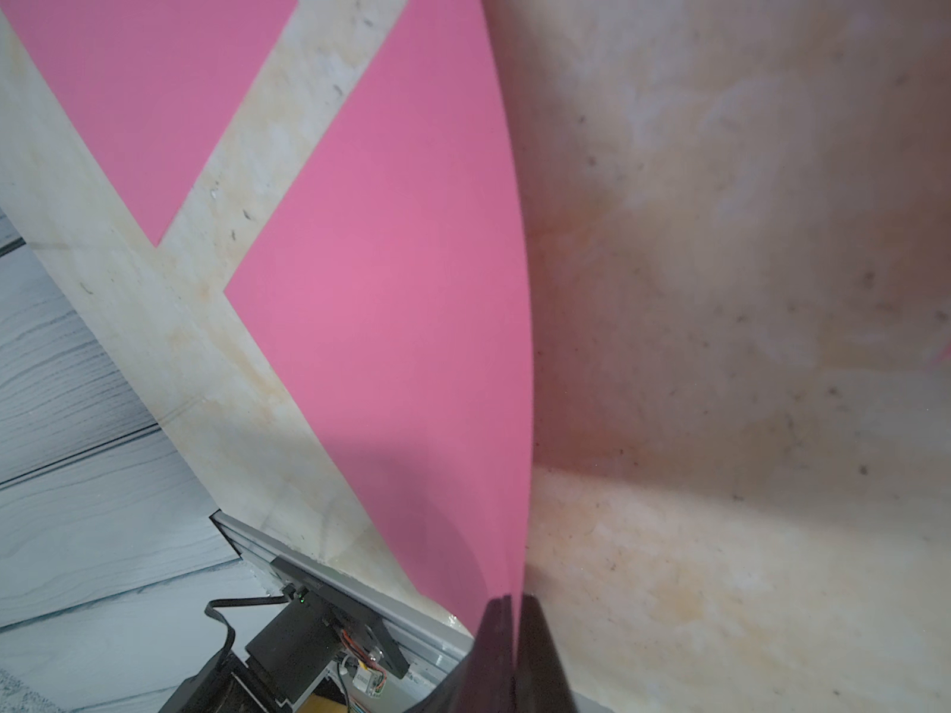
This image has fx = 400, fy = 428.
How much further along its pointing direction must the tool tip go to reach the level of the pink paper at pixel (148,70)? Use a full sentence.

The pink paper at pixel (148,70) lies ahead of the gripper tips, along the gripper axis, by 99 millimetres.

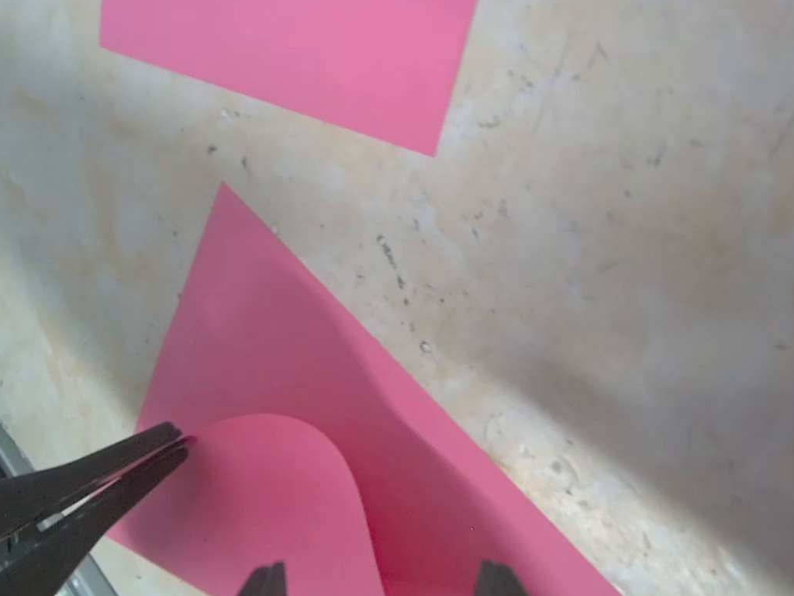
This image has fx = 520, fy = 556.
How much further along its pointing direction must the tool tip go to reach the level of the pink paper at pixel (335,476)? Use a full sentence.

The pink paper at pixel (335,476) lies ahead of the gripper tips, along the gripper axis, by 52 millimetres.

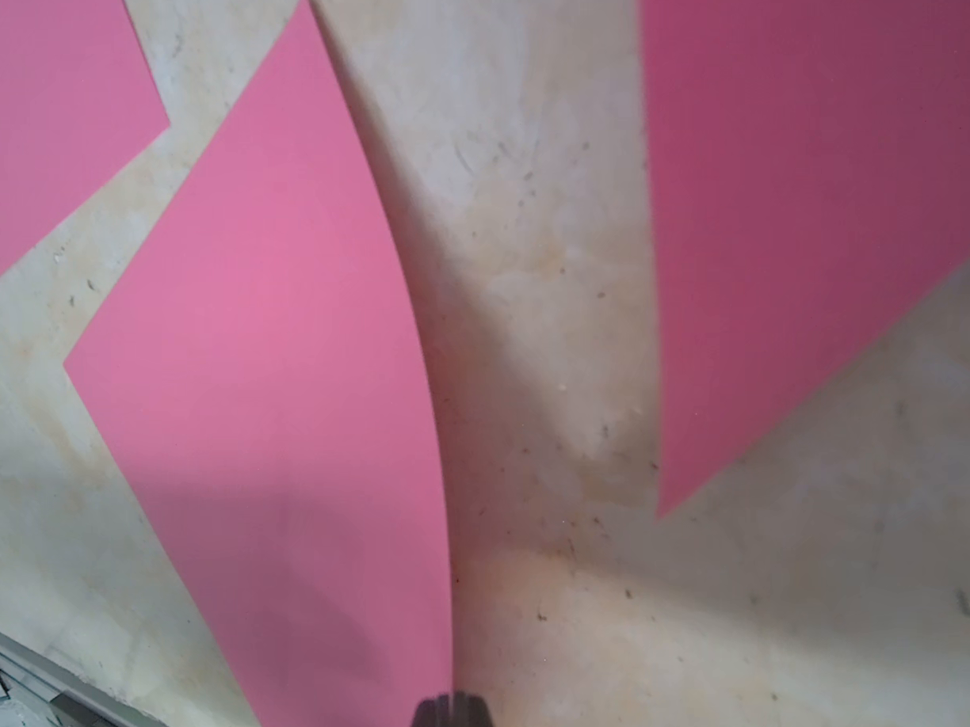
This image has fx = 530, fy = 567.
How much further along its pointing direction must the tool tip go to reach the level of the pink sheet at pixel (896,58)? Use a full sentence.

The pink sheet at pixel (896,58) lies ahead of the gripper tips, along the gripper axis, by 11 millimetres.

